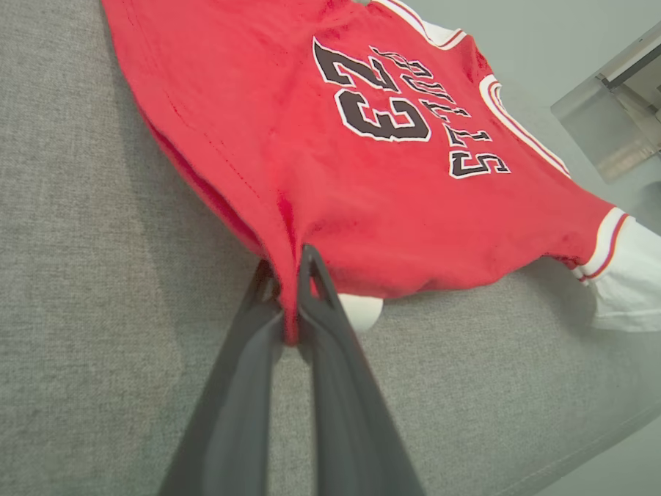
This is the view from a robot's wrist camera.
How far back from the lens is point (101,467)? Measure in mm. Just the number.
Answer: 103
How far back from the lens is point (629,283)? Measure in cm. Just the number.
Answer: 28.9
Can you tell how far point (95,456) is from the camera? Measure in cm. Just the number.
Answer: 10.3
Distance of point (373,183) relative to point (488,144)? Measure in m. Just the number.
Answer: 0.150
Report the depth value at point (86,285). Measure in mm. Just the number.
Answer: 115
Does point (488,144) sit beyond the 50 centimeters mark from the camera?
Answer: No.
